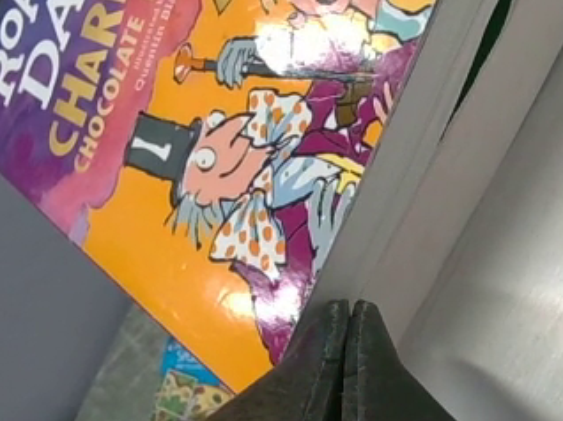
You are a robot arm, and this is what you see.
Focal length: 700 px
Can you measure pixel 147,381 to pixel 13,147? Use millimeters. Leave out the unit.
540
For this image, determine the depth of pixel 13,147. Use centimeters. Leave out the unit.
25.2
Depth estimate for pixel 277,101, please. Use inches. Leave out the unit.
6.4
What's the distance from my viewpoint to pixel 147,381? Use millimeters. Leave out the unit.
751
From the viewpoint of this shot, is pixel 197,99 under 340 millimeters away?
Yes.
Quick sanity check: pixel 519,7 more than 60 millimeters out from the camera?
Yes.
